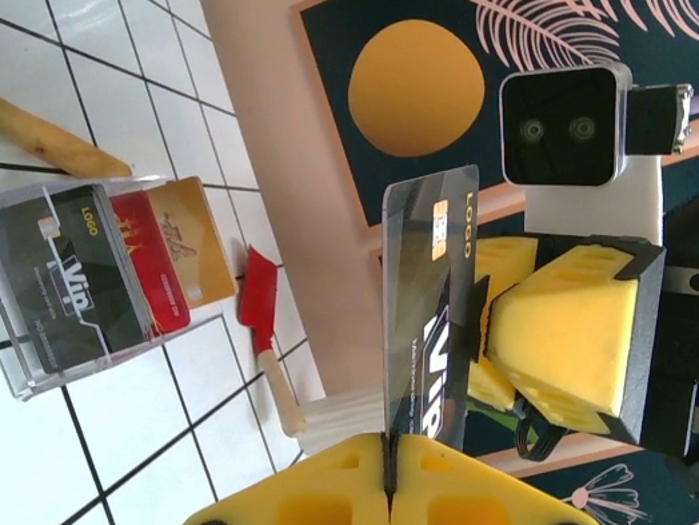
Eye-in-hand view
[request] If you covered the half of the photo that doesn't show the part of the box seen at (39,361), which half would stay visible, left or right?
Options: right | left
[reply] left
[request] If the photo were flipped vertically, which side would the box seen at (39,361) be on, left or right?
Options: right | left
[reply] left
